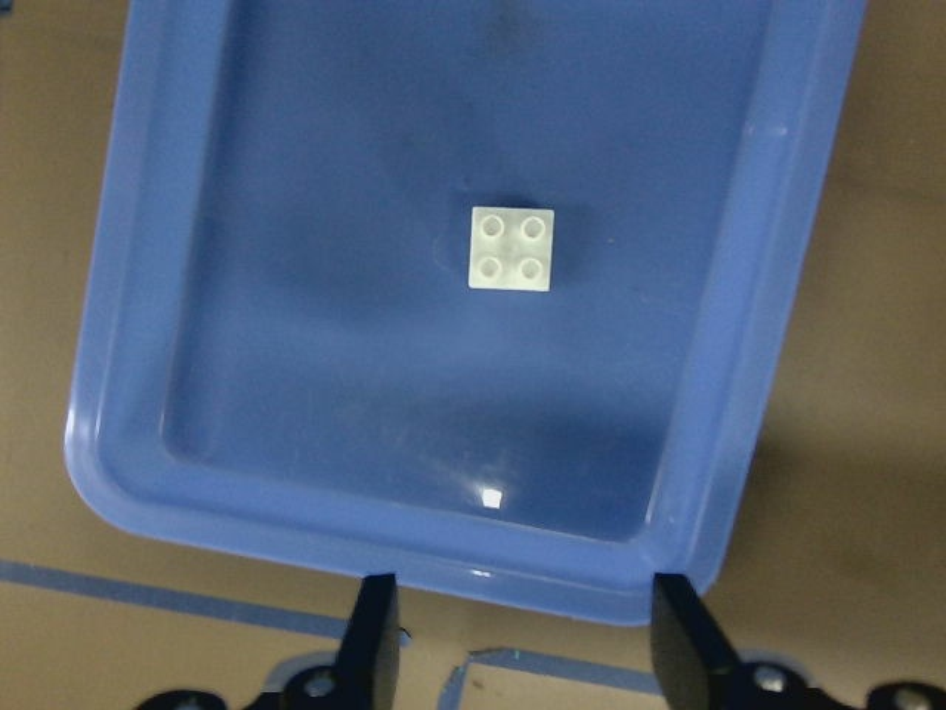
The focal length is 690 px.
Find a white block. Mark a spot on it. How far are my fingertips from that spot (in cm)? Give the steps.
Where the fingertips would meet: pixel (530, 603), depth ≈ 16.0 cm
White block: pixel (510, 237), depth ≈ 27.1 cm
Ahead = object depth − fingertip depth = 27.1 − 16.0 = 11.1 cm
Right of the fingertips ≈ 0.1 cm
Down from the fingertips ≈ -10.5 cm
Straight-line distance = √(ahead² + right² + down²) = √(11.1² + 0.1² + (-10.5)²) = 15.3 cm
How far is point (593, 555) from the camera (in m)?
0.296
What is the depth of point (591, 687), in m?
0.315
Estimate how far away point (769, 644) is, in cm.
31.2
